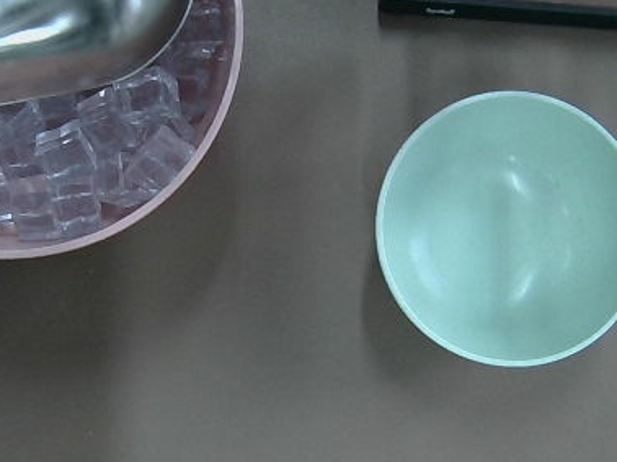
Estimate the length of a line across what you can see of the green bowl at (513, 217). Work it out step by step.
Real span ≈ 13.6 cm
Opposite edges: (511, 92), (511, 364)
Span in pixels = 364 - 92 = 272 px
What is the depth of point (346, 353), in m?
0.42
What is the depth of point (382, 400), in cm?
41.8
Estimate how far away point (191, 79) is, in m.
0.35
